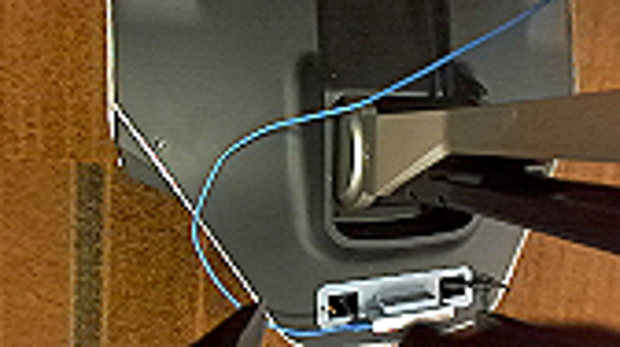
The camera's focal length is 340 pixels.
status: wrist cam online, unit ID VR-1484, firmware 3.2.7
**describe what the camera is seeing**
A blue cable runs across a dark grey housing with a metallic arm and a pale connector panel, over a brown surface.

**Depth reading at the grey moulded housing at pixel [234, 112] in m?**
0.37

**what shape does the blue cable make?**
It makes a big C-like curve.

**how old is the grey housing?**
Can't tell from a photo.

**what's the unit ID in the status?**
The unit ID is VR-1484.

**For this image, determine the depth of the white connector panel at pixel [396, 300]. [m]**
0.41

